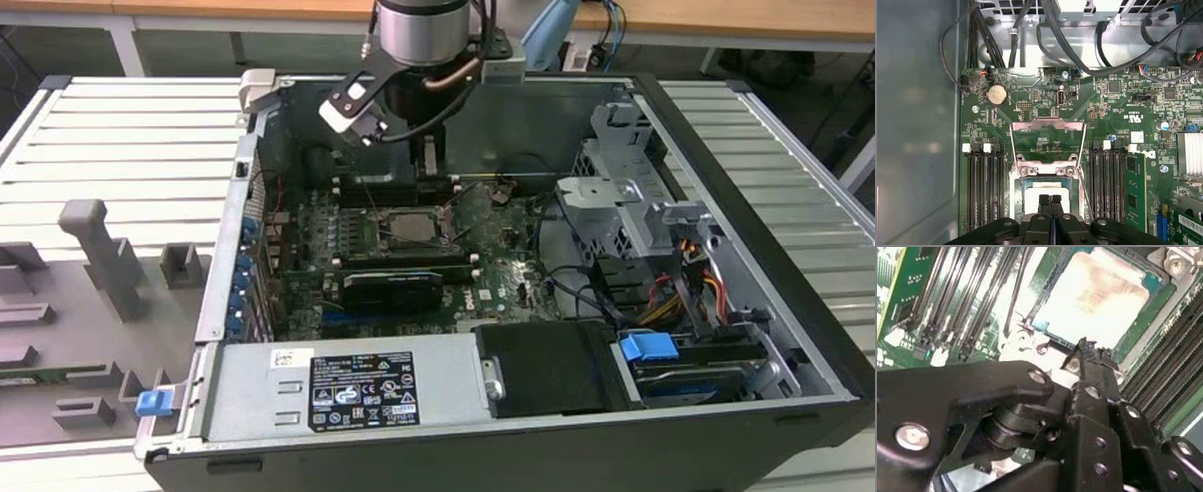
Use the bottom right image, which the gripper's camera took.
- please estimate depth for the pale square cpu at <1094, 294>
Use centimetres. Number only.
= 17.9
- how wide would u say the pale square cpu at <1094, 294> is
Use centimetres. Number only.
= 4.3
